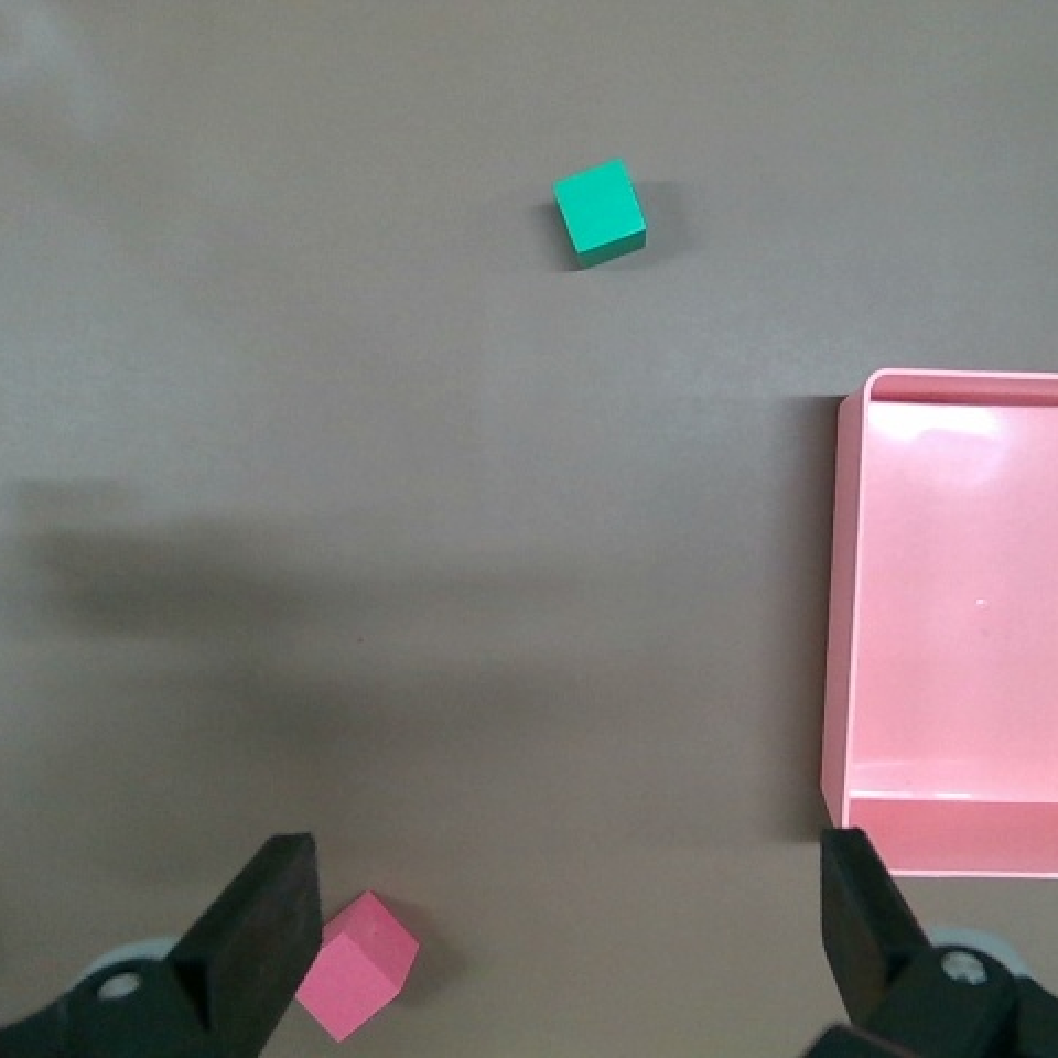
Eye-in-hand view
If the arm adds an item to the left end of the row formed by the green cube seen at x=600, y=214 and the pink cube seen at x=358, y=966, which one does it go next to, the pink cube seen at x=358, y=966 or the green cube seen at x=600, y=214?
the pink cube
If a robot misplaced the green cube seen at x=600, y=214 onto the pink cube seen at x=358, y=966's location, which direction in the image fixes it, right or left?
right
